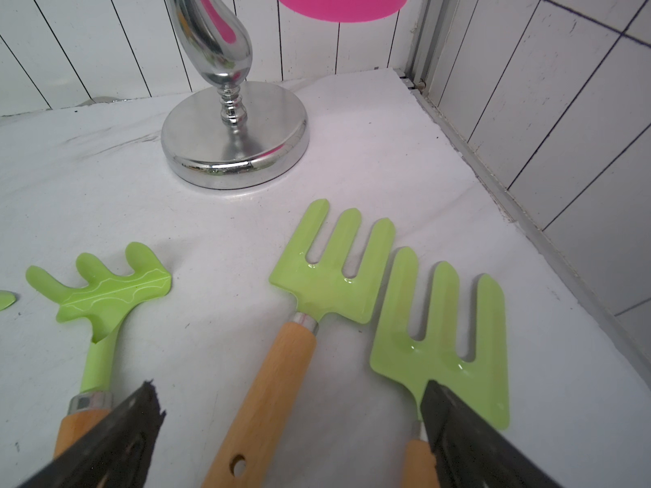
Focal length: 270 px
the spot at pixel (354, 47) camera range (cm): 36.5
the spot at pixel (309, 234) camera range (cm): 21.0
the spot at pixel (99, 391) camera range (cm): 12.8
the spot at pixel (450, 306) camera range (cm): 18.3
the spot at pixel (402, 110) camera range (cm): 33.6
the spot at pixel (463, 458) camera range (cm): 8.1
